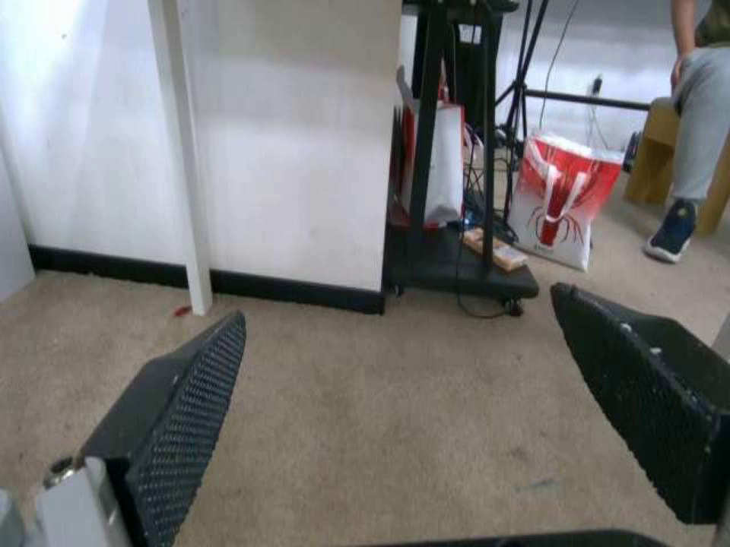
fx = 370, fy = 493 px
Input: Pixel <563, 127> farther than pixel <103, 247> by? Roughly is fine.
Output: roughly 1.74m
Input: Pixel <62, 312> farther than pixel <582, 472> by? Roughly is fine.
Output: roughly 0.19m
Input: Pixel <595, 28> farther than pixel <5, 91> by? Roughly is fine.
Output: roughly 1.64m
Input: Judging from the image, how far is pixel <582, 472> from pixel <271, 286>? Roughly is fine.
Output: roughly 0.72m
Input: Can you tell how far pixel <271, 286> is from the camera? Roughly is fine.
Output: roughly 0.93m
